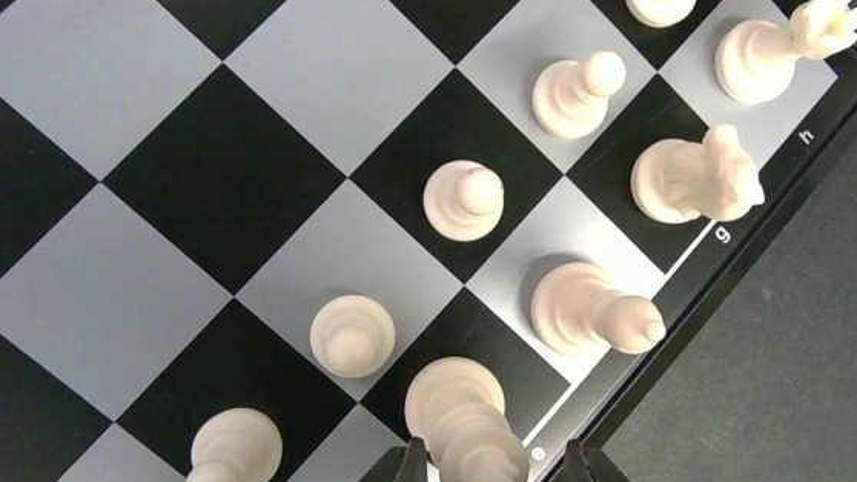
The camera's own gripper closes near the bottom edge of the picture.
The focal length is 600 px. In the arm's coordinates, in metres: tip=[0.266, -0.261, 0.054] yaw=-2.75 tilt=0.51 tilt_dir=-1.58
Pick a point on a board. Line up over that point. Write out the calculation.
Board: pixel (240, 79)
Spot straight below the gripper: (498, 477)
Offset right in the image ≈ -0.045 m
Offset up in the image ≈ 0.070 m
Image right, in the arm's axes = (cos(yaw), sin(yaw)) = (cos(-2.75), sin(-2.75)) = (-0.924, -0.382)
Image up, in the arm's axes = (-sin(yaw), cos(yaw)) = (0.382, -0.924)
Move = offset right × image right + offset up × image up = -0.045 × (-0.924, -0.382) + 0.070 × (0.382, -0.924) = (0.068, -0.047) m
New position = tip + move = (0.266, -0.261) + (0.068, -0.047) = (0.334, -0.308) m
Length of the move = √(0.068² + (-0.047)²) = 0.083 m
Already lined up (within 0.02 m)? 0.083 ≥ 0.02, so no
